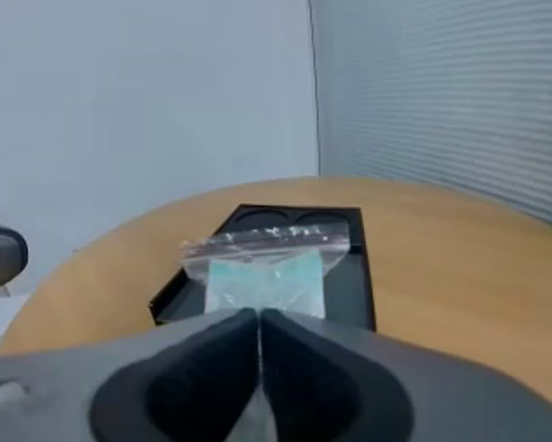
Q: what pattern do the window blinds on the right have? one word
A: stripes
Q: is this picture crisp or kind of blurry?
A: kind of blurry
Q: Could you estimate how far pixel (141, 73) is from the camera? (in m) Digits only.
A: 1.049
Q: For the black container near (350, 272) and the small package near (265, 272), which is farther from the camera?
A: black container
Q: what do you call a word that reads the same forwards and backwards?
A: a palindrome
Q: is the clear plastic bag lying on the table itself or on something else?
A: on a black tray
